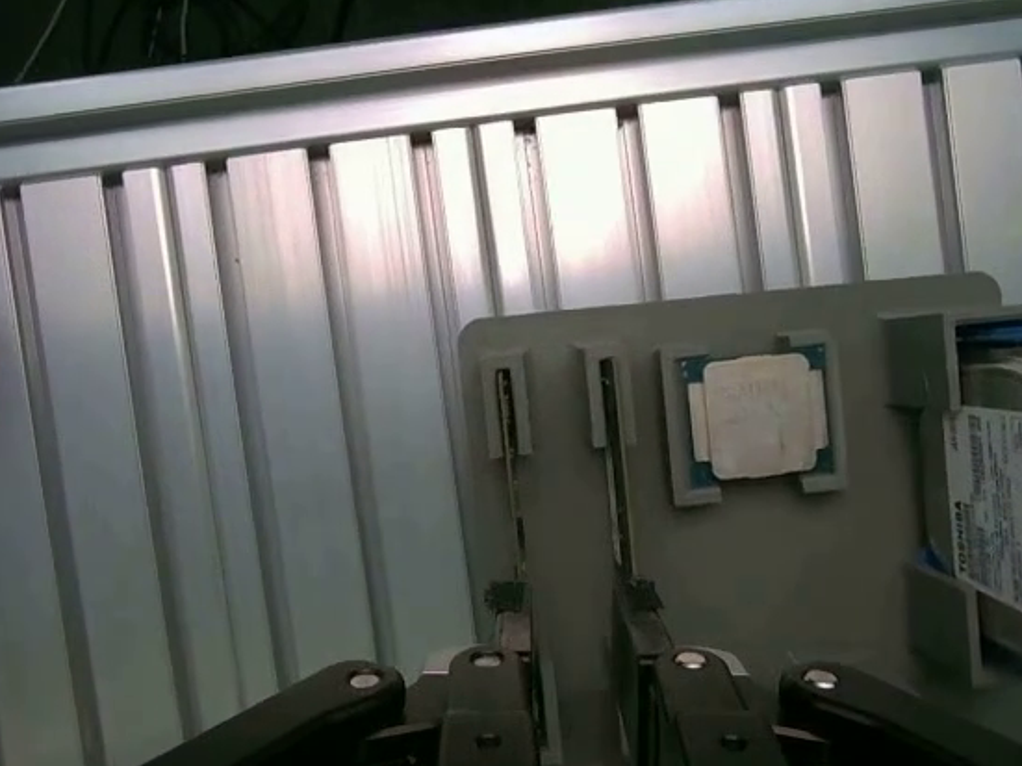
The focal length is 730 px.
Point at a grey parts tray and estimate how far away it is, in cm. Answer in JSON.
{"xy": [778, 572], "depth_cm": 27.3}
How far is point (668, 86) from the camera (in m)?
0.28
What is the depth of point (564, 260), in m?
0.28
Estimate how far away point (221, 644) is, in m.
0.28
